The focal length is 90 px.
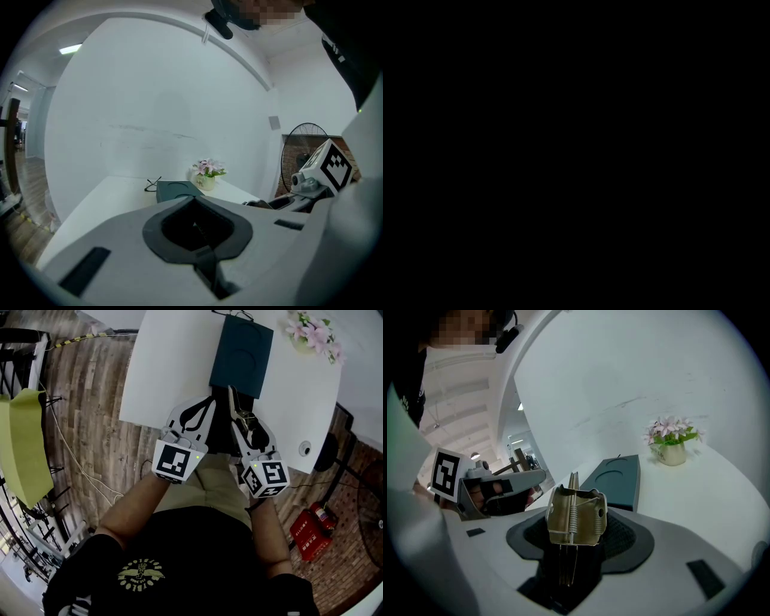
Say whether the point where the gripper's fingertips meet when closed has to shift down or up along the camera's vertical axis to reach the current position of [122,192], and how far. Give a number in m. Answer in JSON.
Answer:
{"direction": "down", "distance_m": 0.119}

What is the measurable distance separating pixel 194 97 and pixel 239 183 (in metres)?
0.908

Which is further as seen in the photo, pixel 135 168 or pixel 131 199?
pixel 135 168

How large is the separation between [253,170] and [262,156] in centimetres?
29.0

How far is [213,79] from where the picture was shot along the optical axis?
0.608m

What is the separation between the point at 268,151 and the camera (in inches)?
44.72

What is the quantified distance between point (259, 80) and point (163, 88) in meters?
1.399

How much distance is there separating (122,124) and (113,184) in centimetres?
31.2

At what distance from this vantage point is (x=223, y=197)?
17.60 inches

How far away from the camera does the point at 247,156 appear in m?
0.879

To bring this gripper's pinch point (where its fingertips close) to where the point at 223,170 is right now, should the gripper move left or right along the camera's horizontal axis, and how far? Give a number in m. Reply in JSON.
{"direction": "right", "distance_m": 0.174}

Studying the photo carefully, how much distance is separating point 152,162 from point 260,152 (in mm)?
1217

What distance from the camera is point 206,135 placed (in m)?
0.632

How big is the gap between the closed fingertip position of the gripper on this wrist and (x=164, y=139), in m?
0.456

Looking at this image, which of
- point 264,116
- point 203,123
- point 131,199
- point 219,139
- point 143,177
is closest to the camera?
point 131,199

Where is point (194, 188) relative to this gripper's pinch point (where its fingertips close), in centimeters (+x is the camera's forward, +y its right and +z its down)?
(23.1, 0.2, 9.3)

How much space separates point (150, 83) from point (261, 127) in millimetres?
1257

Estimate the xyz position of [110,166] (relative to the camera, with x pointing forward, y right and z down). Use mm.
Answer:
(399, -450, 79)

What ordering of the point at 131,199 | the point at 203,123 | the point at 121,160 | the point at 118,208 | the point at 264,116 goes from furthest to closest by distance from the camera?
the point at 264,116, the point at 203,123, the point at 121,160, the point at 131,199, the point at 118,208

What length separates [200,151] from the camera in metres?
0.624

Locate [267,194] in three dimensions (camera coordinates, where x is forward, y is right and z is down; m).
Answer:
(1.411, 1.523, 0.844)

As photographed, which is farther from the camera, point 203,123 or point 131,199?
point 203,123

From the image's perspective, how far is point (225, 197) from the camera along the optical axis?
0.448 meters

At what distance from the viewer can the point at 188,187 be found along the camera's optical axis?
0.340 metres

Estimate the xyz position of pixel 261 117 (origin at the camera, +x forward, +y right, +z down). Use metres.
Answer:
(0.967, 0.911, -0.464)

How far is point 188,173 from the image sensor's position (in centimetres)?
60.2

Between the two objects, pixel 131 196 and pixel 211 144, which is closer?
pixel 131 196
